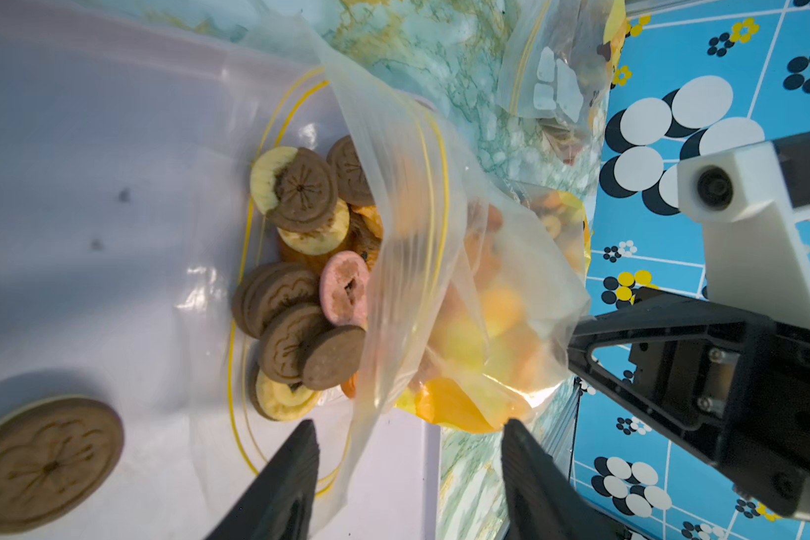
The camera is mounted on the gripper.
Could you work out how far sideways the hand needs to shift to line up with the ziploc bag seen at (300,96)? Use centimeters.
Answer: 4.4 cm to the left
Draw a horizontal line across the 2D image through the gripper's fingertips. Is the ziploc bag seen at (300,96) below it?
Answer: no
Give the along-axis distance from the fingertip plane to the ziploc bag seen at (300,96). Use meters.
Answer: approx. 0.093 m
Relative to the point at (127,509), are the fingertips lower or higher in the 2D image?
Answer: higher
